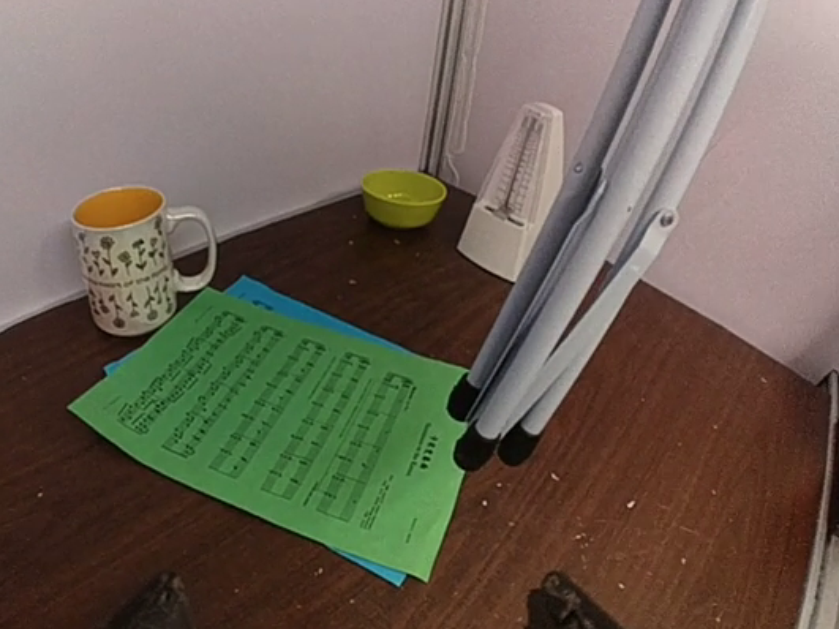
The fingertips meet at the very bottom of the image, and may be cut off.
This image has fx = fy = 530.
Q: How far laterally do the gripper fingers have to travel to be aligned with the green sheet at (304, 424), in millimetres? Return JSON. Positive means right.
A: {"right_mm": -44}
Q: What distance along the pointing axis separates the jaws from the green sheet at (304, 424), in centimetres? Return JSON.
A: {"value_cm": 28.3}
